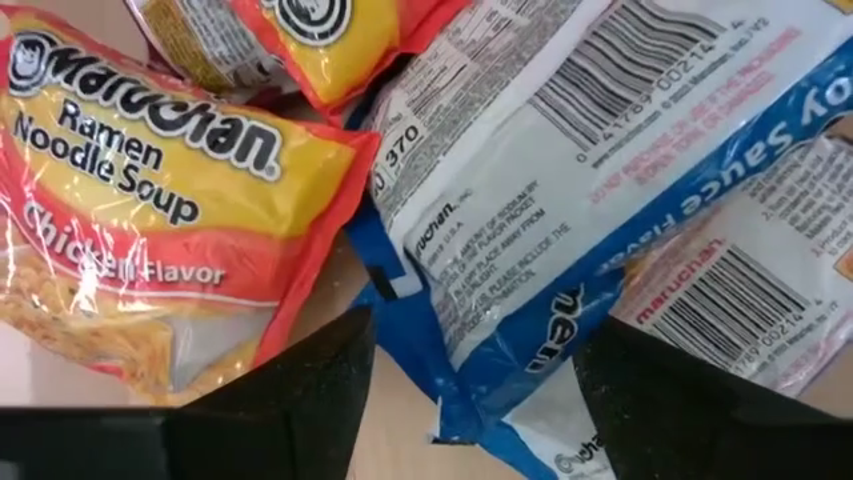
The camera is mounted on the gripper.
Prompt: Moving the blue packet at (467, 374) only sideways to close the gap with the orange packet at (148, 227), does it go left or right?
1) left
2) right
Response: 1

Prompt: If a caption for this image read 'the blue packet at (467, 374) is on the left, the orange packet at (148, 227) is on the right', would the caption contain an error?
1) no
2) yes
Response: 2

